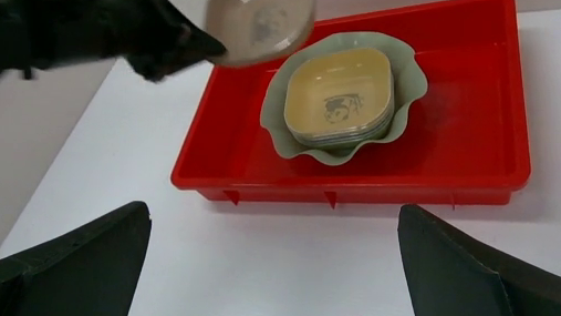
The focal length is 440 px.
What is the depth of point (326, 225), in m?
0.551
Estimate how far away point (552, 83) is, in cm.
54.6
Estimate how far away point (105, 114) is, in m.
0.874
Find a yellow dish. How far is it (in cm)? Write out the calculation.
Pixel: (341, 93)
Edge pixels: (285, 99), (392, 85)
Apparent size = √((392 - 285)² + (99 - 85)²) = 108 px
True size ≈ 14.8 cm
Distance from the camera = focal length · true size / apparent size = 440 · 14.8 / 108 = 60.3 cm
